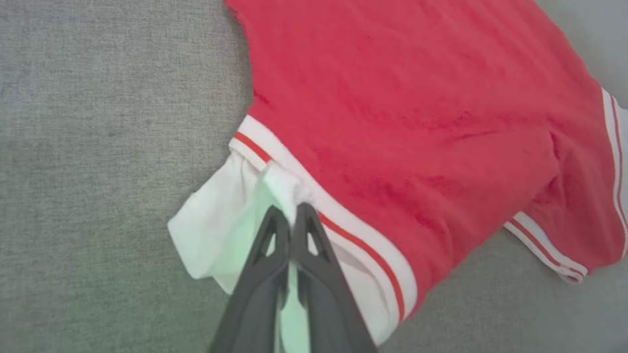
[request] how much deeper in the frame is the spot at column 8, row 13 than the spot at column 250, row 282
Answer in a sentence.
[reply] Depth-wise, the spot at column 8, row 13 exceeds the spot at column 250, row 282 by 7.0 centimeters.
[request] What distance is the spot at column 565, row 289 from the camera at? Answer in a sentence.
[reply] The spot at column 565, row 289 appears at a camera distance of 23.4 centimeters.
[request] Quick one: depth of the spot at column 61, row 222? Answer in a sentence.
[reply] The image puts the spot at column 61, row 222 at a depth of 13.1 centimeters.
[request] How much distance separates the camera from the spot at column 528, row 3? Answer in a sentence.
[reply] From the lens, the spot at column 528, row 3 is about 28.9 centimeters away.
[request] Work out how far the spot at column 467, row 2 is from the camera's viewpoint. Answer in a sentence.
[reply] The spot at column 467, row 2 appears at a camera distance of 25.7 centimeters.
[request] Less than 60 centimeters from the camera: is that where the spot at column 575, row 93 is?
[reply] yep
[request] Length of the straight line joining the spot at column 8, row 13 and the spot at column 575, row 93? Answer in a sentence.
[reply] The spot at column 8, row 13 and the spot at column 575, row 93 are 37.9 centimeters apart.
